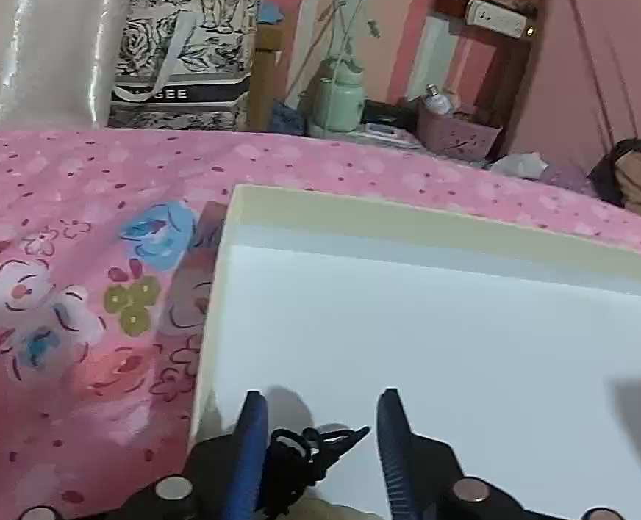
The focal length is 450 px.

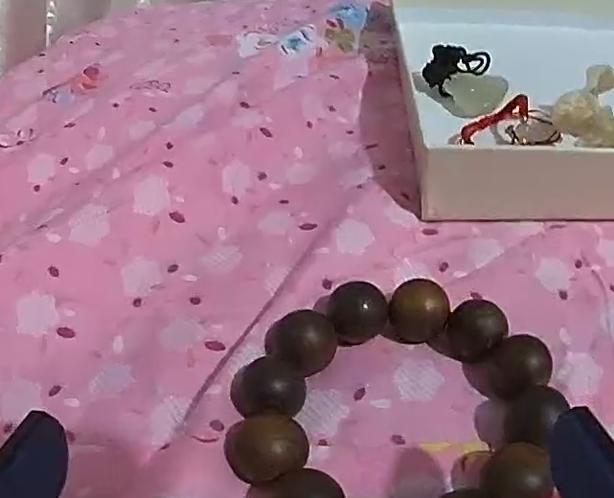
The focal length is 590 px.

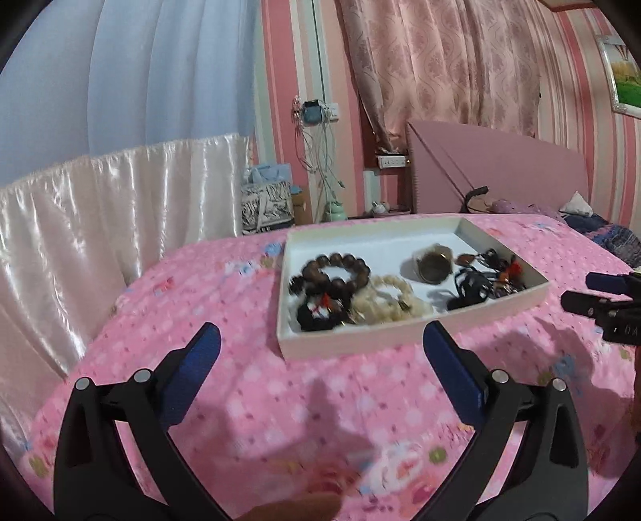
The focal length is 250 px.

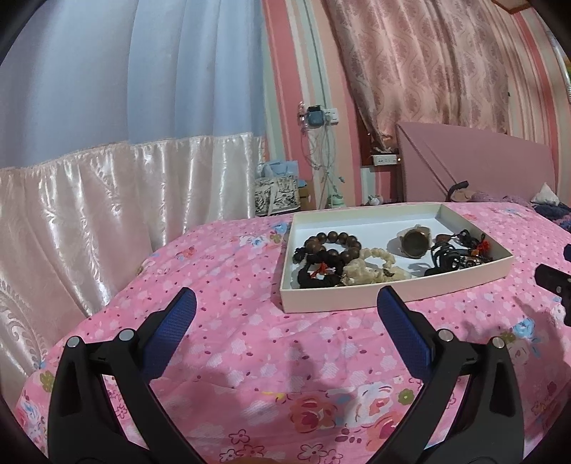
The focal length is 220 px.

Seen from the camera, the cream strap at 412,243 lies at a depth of 28.5cm.
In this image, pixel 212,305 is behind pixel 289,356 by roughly 7.0cm.
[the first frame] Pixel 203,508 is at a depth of 6.8cm.
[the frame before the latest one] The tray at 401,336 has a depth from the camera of 20.9cm.
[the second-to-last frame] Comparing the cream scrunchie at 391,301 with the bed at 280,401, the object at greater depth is the cream scrunchie.
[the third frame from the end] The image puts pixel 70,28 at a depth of 53.9cm.
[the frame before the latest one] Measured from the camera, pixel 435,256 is 28.5cm away.
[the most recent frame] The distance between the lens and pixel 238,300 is 25.8cm.
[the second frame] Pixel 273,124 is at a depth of 28.1cm.
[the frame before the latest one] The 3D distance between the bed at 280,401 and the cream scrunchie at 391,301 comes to 14.6cm.
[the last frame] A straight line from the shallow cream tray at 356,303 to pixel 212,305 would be 16.8cm long.
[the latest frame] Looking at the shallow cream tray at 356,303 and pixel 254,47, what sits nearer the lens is the shallow cream tray at 356,303.
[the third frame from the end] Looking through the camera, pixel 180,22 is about 44.3cm away.
